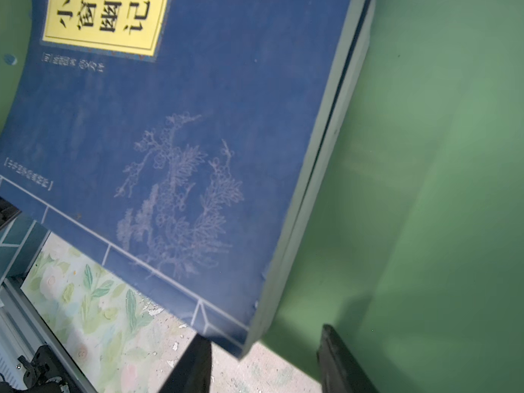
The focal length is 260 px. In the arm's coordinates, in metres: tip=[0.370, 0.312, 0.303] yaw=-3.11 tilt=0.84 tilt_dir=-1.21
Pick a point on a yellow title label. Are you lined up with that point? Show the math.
Yellow title label: pixel (105, 14)
Spot straight below the gripper: (258, 340)
Error right in the picture ≈ -0.071 m
Error up in the picture ≈ 0.140 m
Picture right, in the arm's axes = (cos(yaw), sin(yaw)) = (cos(-3.11), sin(-3.11)) = (-1.000, -0.032)
Picture up, in the arm's axes = (-sin(yaw), cos(yaw)) = (0.032, -1.000)
Move = error right × picture right + error up × picture up = -0.071 × (-1.000, -0.032) + 0.140 × (0.032, -1.000) = (0.075, -0.138) m
Goal = tip + move = (0.370, 0.312) + (0.075, -0.138) = (0.445, 0.174) m
Length of the move = √(0.075² + (-0.138)²) = 0.157 m
Lined up (within 0.02 m)? 0.157 ≥ 0.02, so no
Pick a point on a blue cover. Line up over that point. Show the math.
Blue cover: pixel (150, 153)
Spot straight below the gripper: (258, 340)
Error right in the picture ≈ -0.041 m
Error up in the picture ≈ 0.067 m
Picture right, in the arm's axes = (cos(yaw), sin(yaw)) = (cos(-3.11), sin(-3.11)) = (-1.000, -0.032)
Picture up, in the arm's axes = (-sin(yaw), cos(yaw)) = (0.032, -1.000)
Move = error right × picture right + error up × picture up = -0.041 × (-1.000, -0.032) + 0.067 × (0.032, -1.000) = (0.043, -0.066) m
Goal = tip + move = (0.370, 0.312) + (0.043, -0.066) = (0.413, 0.246) m
Length of the move = √(0.043² + (-0.066)²) = 0.079 m
Lined up to begin with (within 0.02 m)? 0.079 ≥ 0.02, so no
